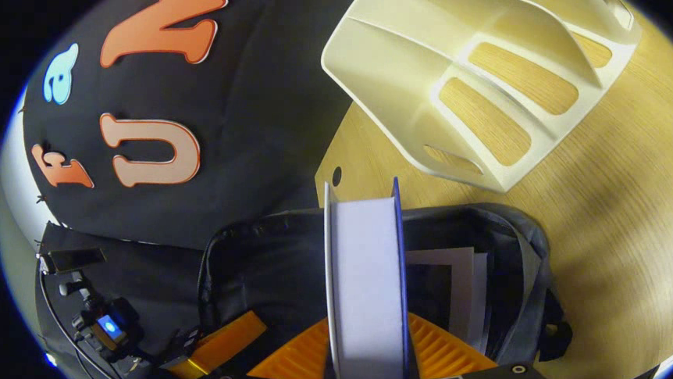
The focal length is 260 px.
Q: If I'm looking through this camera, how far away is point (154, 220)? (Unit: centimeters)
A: 72.9 cm
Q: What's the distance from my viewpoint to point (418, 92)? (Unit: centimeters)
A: 32.6 cm
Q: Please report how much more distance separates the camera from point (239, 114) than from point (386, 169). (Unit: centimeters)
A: 11.5 cm
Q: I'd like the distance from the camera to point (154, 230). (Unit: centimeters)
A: 76.2 cm
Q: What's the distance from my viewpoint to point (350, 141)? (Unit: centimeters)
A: 61.1 cm
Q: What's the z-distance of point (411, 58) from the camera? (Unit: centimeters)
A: 29.2 cm
